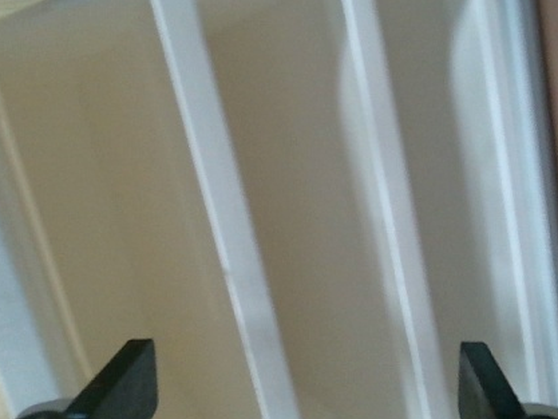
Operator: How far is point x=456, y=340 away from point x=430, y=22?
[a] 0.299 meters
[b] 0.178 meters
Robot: b
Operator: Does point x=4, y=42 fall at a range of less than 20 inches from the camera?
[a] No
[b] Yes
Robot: b
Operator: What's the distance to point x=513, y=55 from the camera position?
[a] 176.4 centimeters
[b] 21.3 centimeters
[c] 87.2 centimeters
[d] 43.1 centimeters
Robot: b
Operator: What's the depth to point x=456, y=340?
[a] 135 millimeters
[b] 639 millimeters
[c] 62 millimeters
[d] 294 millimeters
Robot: d
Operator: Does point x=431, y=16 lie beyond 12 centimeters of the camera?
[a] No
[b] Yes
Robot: b
